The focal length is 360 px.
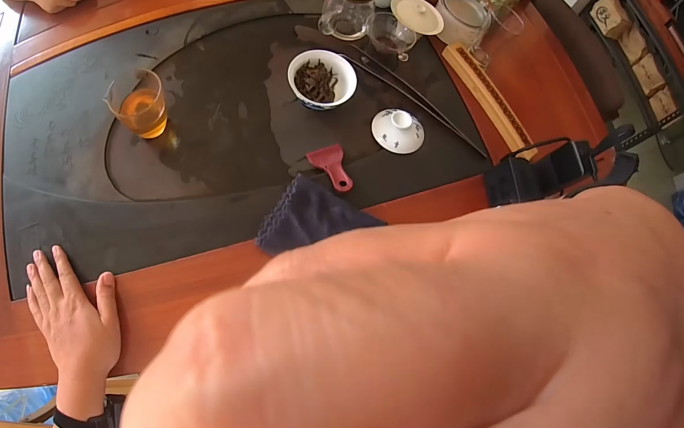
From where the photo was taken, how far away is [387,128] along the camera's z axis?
1.605 feet

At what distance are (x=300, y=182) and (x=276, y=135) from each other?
8.4 cm

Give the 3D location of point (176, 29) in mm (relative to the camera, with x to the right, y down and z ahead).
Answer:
(-255, -304, 473)

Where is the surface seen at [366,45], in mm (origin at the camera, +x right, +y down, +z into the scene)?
(50, -275, 540)

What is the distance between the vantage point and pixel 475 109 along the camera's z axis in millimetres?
552

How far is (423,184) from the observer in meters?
0.467

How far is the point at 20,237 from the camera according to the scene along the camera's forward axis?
0.339 m

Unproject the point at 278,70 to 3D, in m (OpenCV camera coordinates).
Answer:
(-0.089, -0.216, 0.498)

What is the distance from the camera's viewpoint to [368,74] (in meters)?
0.527

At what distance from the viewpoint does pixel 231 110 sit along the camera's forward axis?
466 mm

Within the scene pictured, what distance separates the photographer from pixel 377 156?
1.605 feet

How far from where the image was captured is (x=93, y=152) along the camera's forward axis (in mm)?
400

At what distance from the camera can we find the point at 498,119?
542 millimetres
